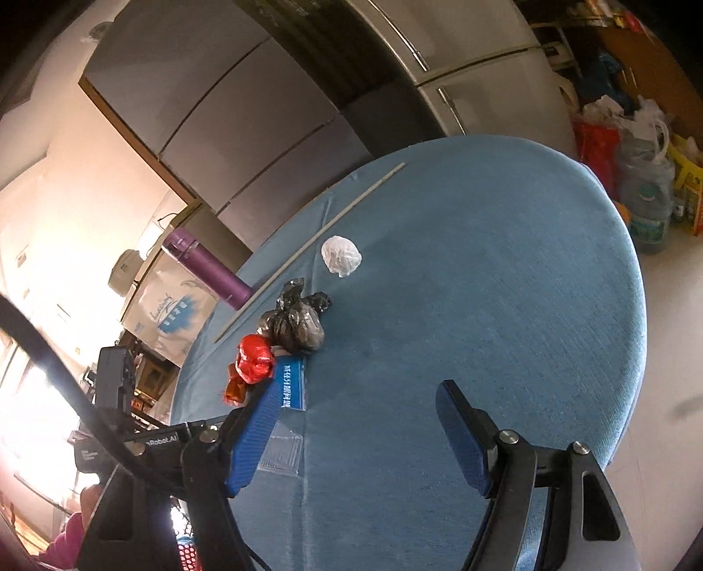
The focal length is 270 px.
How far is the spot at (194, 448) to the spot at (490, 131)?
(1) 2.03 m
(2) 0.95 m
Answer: (2)
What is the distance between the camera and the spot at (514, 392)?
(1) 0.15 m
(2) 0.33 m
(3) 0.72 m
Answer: (1)
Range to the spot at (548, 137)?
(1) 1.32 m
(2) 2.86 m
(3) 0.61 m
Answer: (3)
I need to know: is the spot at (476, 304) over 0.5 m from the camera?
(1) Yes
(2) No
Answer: (2)
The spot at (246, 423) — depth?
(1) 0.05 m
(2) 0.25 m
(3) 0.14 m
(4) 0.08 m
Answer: (4)
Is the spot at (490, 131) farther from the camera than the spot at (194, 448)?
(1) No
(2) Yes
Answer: (2)
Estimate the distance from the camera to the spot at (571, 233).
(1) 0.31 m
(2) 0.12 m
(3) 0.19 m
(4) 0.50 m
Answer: (3)
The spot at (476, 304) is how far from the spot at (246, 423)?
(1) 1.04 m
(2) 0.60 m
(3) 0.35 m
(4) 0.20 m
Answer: (4)
